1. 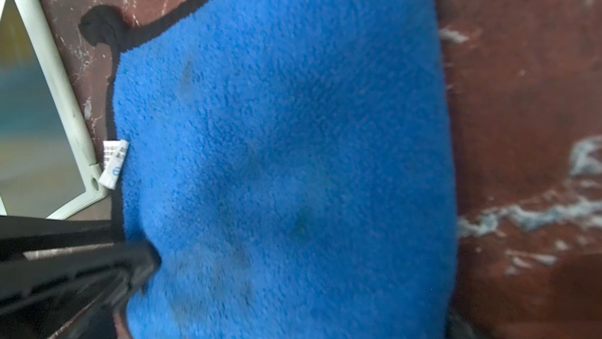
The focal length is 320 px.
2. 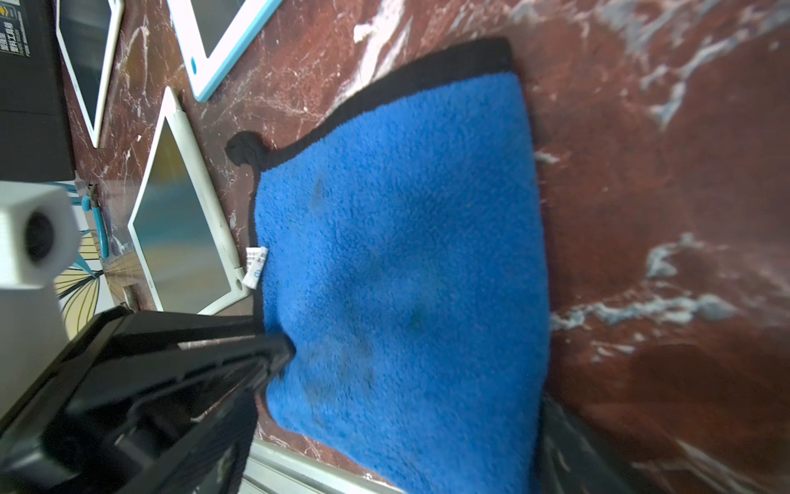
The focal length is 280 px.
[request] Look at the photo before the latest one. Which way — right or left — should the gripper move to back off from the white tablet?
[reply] right
